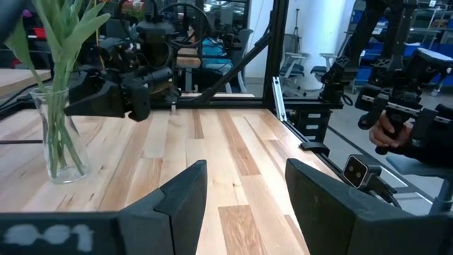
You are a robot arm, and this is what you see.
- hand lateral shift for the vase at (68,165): left by 26.4 centimeters
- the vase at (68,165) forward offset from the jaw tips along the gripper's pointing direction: 22.1 centimeters
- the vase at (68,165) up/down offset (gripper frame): down by 12.0 centimeters
